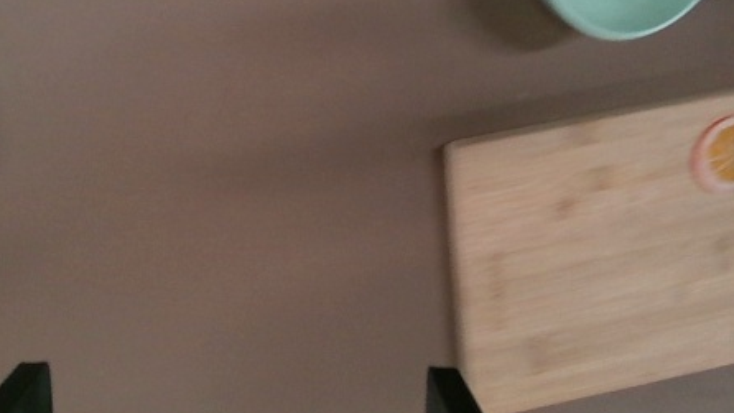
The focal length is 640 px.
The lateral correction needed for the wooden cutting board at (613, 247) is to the right.
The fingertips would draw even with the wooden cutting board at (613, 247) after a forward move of 0.315 m.
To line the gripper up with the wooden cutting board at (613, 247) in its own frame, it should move 0.263 m right and 0.051 m down.
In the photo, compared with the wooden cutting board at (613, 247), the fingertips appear lower.
